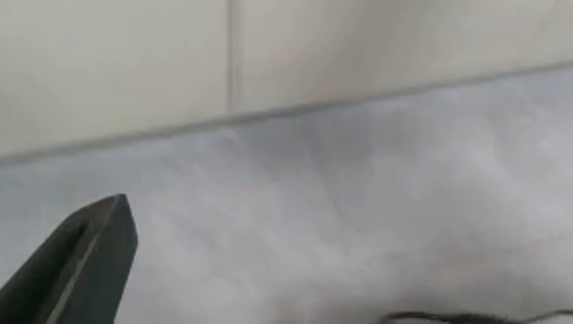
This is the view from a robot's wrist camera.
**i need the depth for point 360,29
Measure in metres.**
approx. 0.756 metres

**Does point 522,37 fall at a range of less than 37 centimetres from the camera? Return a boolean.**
false

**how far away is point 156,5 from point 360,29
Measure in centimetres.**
approx. 23.9 centimetres

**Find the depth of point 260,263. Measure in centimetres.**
approx. 91.5 centimetres

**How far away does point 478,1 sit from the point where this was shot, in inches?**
approx. 30.1 inches

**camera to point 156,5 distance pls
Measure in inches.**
approx. 24.8 inches

